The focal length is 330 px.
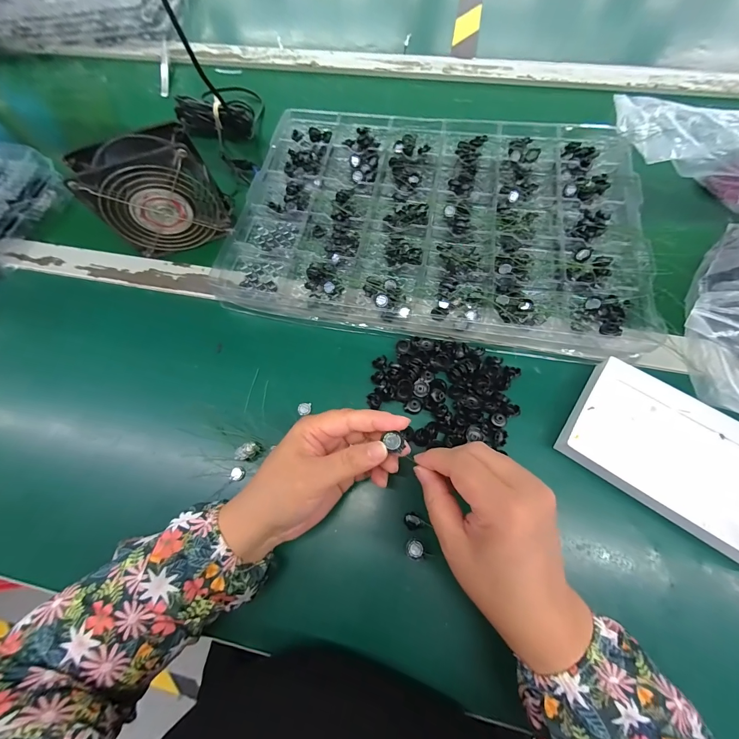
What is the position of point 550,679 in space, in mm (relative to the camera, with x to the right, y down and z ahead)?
(100, 170, 182)

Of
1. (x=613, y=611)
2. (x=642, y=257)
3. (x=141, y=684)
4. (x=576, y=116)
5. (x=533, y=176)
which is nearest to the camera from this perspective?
(x=141, y=684)

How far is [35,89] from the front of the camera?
0.700m

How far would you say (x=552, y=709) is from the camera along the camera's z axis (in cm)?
18.0

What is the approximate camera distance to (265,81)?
21.67 inches

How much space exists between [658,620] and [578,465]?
0.403ft

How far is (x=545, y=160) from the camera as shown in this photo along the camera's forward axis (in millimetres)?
409

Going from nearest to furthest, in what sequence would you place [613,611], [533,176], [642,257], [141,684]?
[141,684], [613,611], [642,257], [533,176]

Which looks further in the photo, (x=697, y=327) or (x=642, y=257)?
(x=642, y=257)

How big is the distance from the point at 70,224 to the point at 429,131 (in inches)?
20.05

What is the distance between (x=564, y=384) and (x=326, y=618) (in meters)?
0.300

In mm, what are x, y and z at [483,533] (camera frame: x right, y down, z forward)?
(63, 92, 185)

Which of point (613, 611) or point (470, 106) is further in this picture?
point (470, 106)

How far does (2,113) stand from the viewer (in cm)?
80.6

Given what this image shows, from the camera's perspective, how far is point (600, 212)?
1.207ft

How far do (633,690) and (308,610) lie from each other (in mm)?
220

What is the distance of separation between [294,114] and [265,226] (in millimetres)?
190

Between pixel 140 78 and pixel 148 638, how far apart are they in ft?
2.897

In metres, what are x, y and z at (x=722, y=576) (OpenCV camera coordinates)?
(0.279, 0.164, 0.262)

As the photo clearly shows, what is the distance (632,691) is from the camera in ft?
0.583

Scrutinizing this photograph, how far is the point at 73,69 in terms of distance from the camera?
0.653m

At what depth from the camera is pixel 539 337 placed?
0.336 m

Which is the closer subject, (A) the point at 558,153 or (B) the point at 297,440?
(B) the point at 297,440
